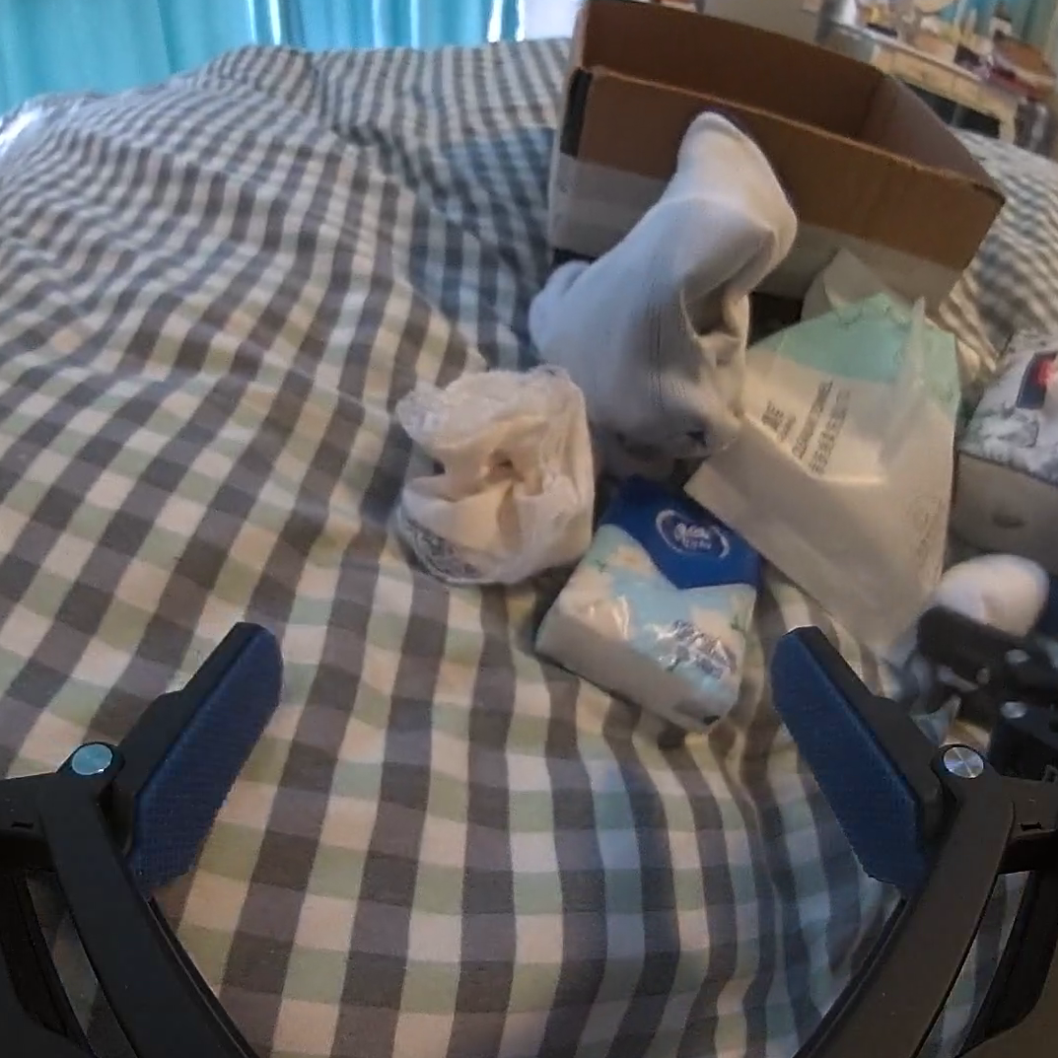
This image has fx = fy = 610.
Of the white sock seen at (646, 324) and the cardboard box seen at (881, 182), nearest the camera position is the white sock.
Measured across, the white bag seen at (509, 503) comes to 50 millimetres.
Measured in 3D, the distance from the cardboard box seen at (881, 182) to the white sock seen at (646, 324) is 152 millimetres.
